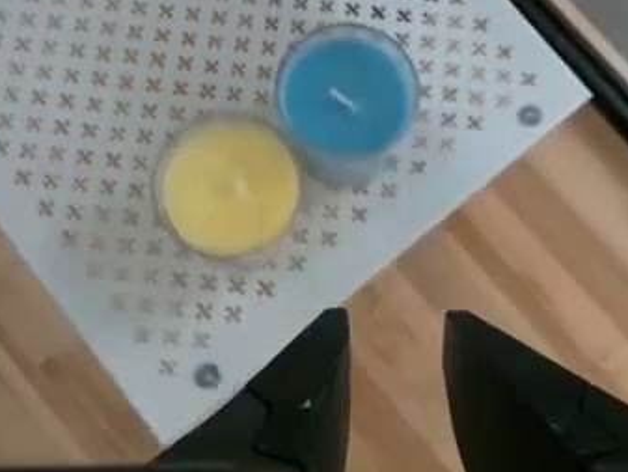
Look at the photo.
The actual distance between the point at 409,198 and the point at 483,222 is close to 174 millimeters.
distance from the point at 295,109 to the point at 103,206 is roughly 91 millimeters
The depth at the point at 295,109 is 212 millimeters.
The real-world distance between the point at 580,215 and the point at 228,310 is approximately 276 millimeters.
The estimated depth of the point at 409,198 from the camera is 248 millimeters.
Of the point at 159,299 and the point at 580,215, the one in front from the camera's view is the point at 159,299.
